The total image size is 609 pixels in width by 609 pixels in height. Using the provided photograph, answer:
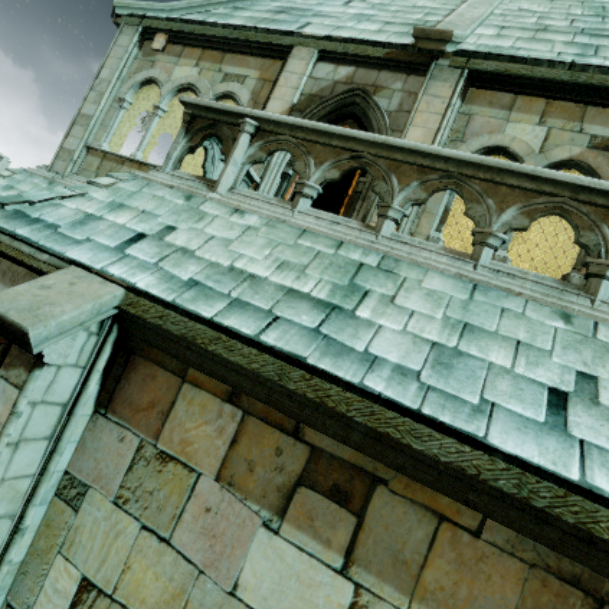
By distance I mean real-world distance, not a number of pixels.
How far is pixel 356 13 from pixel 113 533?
430 inches

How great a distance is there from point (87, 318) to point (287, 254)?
199 cm

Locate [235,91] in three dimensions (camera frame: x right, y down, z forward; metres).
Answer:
(-1.38, -4.19, 8.72)

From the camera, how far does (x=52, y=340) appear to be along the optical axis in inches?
141

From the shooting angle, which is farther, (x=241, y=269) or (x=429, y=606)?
(x=241, y=269)

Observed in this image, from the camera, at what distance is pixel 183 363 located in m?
4.07

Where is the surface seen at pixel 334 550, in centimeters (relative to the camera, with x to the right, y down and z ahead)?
(20, 181, 356)

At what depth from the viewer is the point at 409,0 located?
11.0 metres

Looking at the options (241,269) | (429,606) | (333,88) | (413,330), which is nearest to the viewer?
(429,606)

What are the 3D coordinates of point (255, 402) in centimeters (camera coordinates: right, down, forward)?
(-43, 82, 394)

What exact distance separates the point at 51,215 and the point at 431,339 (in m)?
4.25

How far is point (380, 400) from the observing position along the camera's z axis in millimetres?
3336

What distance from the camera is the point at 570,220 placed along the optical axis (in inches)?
180

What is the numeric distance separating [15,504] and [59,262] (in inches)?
87.9

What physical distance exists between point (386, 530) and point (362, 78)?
716 centimetres

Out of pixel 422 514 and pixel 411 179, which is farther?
pixel 411 179

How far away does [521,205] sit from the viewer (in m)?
4.67

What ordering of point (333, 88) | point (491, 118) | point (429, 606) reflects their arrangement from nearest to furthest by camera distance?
1. point (429, 606)
2. point (491, 118)
3. point (333, 88)

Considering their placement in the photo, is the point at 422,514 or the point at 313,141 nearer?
the point at 422,514

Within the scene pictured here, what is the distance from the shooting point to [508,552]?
3.31 meters

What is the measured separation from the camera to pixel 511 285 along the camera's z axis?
14.6 ft

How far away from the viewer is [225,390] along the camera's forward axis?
13.2 feet

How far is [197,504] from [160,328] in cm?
151
